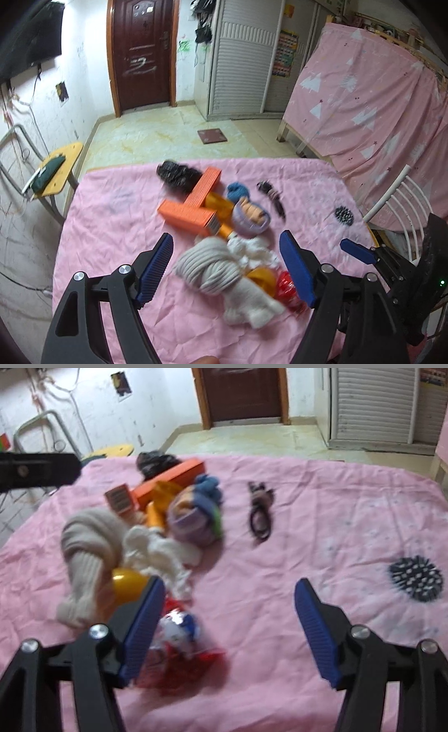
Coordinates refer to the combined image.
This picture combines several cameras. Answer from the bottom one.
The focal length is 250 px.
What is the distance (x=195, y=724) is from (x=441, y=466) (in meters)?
1.796

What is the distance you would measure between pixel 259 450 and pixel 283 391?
75.8 centimetres

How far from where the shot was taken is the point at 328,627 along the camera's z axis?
0.266ft

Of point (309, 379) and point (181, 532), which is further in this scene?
point (309, 379)

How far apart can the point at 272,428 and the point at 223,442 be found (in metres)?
0.540

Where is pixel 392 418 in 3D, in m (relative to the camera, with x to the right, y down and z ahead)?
(1.357, -1.009, 1.477)

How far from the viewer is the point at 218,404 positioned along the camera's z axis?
90.48 inches

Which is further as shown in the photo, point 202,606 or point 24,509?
point 24,509

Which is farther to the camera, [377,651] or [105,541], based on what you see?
[105,541]

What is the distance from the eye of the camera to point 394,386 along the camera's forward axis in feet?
4.197

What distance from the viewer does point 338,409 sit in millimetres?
1555

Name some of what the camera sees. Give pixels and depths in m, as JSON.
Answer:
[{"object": "red snack wrapper", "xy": [180, 653], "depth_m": 0.139}, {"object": "black spiky ball", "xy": [416, 578], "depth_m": 0.164}, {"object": "tabletop", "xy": [307, 694], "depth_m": 0.129}]

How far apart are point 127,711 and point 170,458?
0.929 ft

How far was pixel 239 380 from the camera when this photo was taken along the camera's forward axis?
2084 mm

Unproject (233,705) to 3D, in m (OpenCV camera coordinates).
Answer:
(0.005, 0.095, 0.133)

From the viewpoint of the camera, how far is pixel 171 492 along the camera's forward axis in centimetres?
27.3

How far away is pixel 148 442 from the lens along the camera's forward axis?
6.418ft

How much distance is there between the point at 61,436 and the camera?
1.010m
